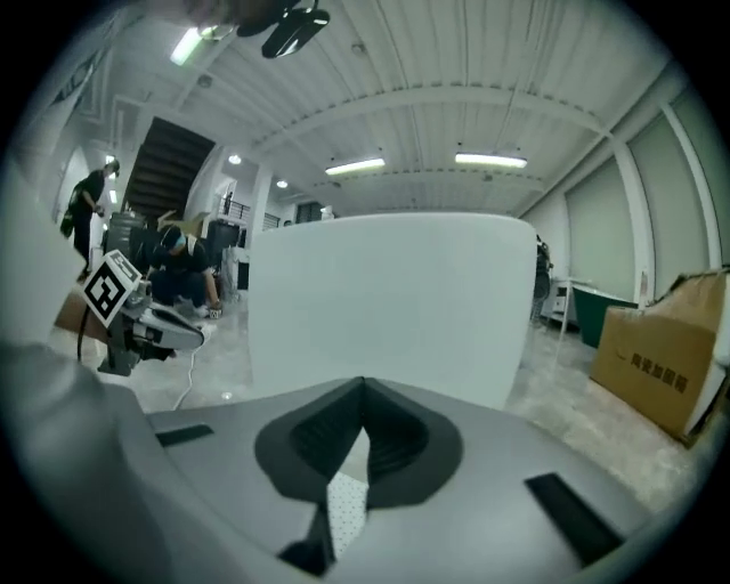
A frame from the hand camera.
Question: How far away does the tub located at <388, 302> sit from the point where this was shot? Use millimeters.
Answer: around 309 mm

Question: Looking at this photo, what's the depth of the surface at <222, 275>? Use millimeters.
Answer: around 2307 mm

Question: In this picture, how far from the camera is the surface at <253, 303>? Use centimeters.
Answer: around 48.7 cm

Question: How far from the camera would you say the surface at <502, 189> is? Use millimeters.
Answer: around 3133 mm

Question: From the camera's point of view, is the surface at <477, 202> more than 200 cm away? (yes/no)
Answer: yes

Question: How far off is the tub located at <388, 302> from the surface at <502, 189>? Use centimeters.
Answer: around 497.0 cm

